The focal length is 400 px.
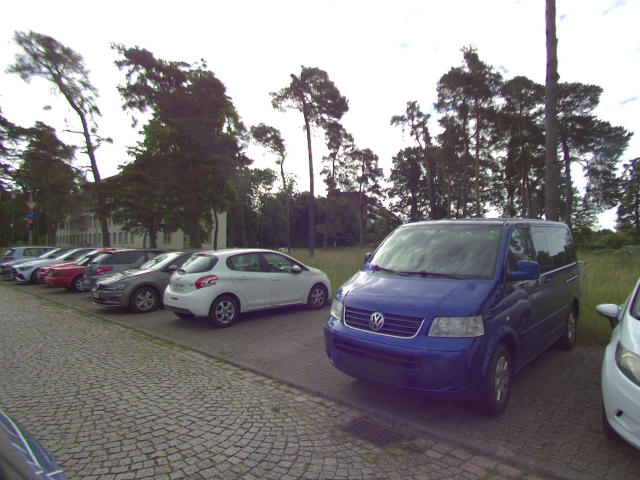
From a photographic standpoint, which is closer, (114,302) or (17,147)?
(114,302)

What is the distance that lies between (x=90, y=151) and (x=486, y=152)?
37043 mm

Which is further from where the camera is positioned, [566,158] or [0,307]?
[566,158]

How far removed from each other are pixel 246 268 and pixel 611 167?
148 feet

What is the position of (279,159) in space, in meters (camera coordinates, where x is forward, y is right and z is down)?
(59.11, -6.03, -11.60)

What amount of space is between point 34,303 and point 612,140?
1737 inches

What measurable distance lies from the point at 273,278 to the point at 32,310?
233 inches

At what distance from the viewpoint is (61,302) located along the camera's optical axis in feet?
37.1

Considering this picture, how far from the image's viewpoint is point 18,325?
769 cm

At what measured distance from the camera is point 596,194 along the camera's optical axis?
38839 mm

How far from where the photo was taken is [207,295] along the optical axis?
7.49 metres

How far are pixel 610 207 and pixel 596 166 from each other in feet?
14.9

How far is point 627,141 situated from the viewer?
35.8m

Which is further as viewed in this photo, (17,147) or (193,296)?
(17,147)

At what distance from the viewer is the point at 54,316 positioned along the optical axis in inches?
348

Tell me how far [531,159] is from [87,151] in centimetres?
4340

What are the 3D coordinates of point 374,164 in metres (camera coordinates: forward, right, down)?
(64.65, 8.93, -11.98)

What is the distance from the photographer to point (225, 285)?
305 inches

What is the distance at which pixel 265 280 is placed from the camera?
27.6 feet

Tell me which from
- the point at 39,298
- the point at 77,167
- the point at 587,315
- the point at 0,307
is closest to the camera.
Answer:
the point at 587,315

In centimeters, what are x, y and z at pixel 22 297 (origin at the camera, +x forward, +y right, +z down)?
(1237, -888, 166)

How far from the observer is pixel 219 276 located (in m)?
7.72

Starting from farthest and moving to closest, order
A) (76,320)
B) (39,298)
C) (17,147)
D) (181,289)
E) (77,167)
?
(17,147)
(77,167)
(39,298)
(76,320)
(181,289)
